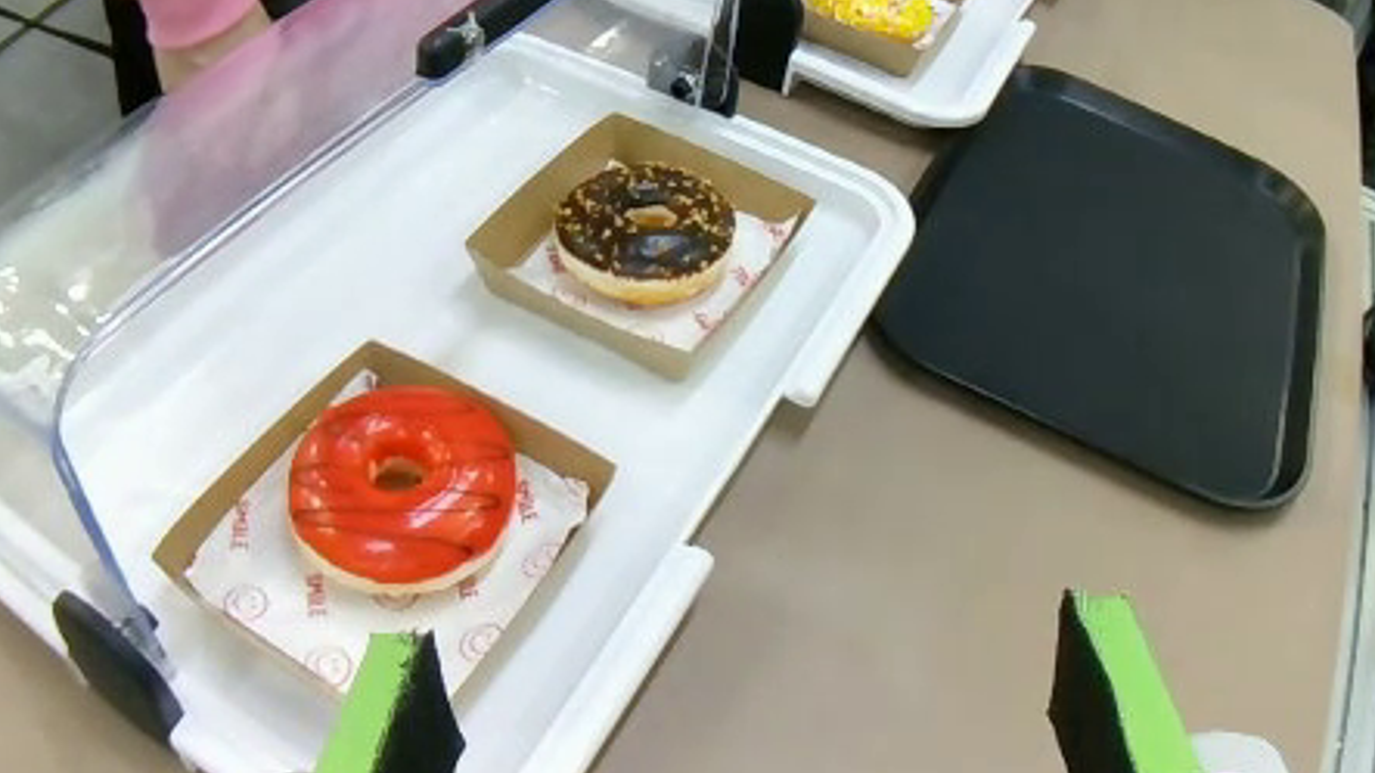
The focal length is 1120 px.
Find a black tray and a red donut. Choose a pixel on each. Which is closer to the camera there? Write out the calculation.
Black tray: pixel (1112, 271), depth ≈ 63.5 cm
Red donut: pixel (401, 479), depth ≈ 43.1 cm
Compare the depths: 43.1 < 63.5
Closer to the camera: red donut
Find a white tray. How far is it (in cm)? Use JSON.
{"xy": [361, 246], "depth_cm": 56.3}
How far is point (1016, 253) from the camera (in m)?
0.634
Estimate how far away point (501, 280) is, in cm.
52.7
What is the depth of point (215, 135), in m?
0.329
